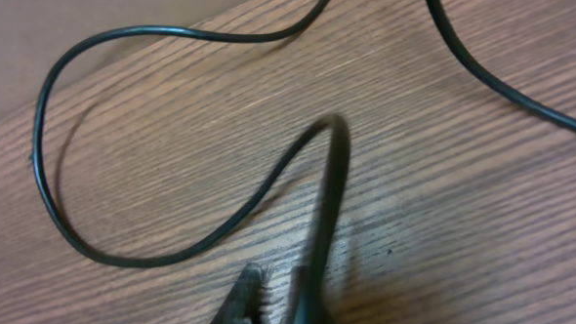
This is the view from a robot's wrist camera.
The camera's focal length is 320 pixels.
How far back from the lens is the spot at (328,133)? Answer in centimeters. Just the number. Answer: 17.0
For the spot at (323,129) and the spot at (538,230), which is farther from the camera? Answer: spot at (323,129)
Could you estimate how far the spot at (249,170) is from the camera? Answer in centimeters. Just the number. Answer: 17.2
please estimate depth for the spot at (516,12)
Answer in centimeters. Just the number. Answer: 17.3
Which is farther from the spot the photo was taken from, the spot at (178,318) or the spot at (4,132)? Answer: spot at (4,132)
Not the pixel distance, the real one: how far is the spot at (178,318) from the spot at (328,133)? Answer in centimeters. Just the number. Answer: 12.0
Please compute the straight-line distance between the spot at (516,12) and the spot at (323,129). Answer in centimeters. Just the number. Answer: 12.3
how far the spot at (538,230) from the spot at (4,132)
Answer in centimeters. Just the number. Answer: 32.8
